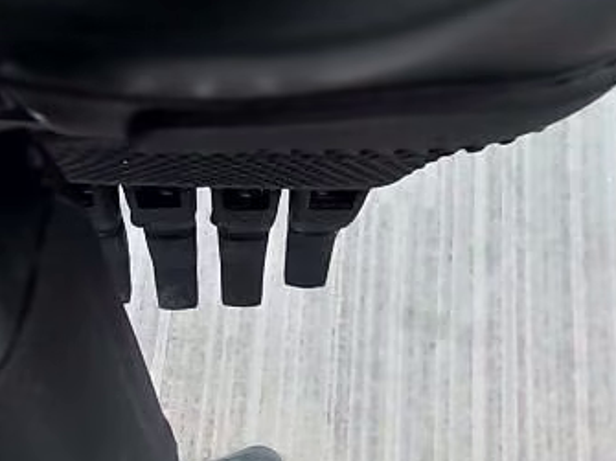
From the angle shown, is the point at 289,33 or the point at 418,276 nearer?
the point at 289,33

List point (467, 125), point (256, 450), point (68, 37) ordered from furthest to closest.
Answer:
point (256, 450) > point (467, 125) > point (68, 37)

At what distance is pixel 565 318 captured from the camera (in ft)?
2.33

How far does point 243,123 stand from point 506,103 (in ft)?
0.10

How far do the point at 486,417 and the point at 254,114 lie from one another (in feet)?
2.19

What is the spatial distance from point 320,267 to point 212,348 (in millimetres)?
480

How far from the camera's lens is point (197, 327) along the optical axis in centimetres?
62.7

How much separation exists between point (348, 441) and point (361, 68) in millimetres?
617

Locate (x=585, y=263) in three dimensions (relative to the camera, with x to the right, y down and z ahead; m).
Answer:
(0.337, 0.042, 0.739)

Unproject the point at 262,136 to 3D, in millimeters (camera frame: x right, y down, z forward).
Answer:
(-6, -11, 67)

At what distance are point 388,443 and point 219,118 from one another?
627 mm

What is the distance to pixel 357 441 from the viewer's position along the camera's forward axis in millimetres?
623

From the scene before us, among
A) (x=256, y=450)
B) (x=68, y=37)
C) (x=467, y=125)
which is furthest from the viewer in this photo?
(x=256, y=450)

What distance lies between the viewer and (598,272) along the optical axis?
2.423 feet

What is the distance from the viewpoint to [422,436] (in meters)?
0.64

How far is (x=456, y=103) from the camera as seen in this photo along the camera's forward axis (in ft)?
0.22

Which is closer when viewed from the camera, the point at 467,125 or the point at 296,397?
the point at 467,125

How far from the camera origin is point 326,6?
5.3 cm

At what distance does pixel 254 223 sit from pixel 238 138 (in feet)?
0.29

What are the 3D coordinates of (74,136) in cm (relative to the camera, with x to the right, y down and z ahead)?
(-2.8, -1.1, 6.3)

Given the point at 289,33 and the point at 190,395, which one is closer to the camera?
the point at 289,33

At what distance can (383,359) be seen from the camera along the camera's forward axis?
2.148 feet

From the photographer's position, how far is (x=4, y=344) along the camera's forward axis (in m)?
0.05
